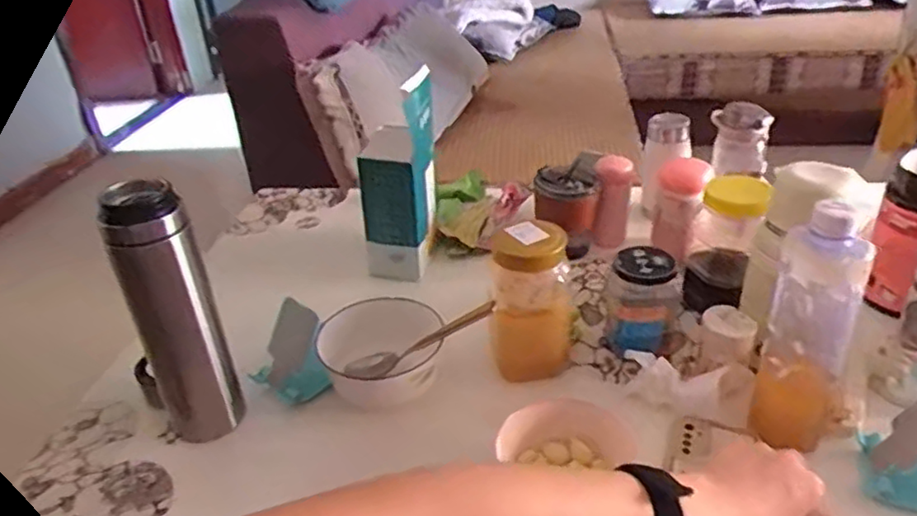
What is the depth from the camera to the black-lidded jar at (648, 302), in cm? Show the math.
Edge pixels: (643, 245), (643, 352)
True size across the line of sight ≈ 11.4 cm
Size in the image = 352 - 245 = 107 px
Focal length ≈ 650 px
Depth = focal length × true size / size in the image = 650 × 11.4 / 107 = 69.3 cm
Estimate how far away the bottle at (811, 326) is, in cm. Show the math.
Edge pixels: (839, 199), (787, 448)
True size across the line of sight ≈ 21.3 cm
Size in the image = √((839 - 787)² + (448 - 199)²) = 254 px
Depth = focal length × true size / size in the image = 650 × 21.3 / 254 = 54.5 cm
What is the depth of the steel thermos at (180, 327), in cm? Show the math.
Edge pixels: (127, 180), (207, 441)
True size across the line of sight ≈ 25.4 cm
Size in the image = √((207 - 127)² + (441 - 180)²) = 273 px
Depth = focal length × true size / size in the image = 650 × 25.4 / 273 = 60.5 cm
